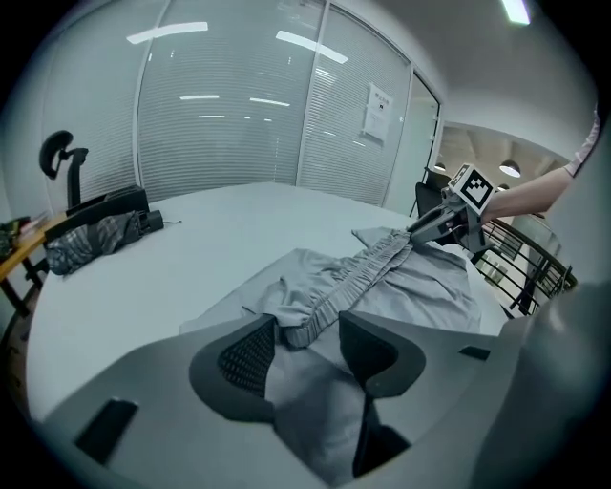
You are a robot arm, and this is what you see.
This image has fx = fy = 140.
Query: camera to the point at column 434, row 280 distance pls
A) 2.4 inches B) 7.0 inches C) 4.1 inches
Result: B
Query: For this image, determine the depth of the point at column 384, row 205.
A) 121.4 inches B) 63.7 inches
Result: B
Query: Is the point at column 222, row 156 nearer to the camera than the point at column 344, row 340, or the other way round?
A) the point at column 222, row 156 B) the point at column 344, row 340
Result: B
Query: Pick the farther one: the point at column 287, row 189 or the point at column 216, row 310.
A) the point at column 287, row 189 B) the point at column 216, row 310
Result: A
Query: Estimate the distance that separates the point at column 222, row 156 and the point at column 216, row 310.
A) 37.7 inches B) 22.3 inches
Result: A
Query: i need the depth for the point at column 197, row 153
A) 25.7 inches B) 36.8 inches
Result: A
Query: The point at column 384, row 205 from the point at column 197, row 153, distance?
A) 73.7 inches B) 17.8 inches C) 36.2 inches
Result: A
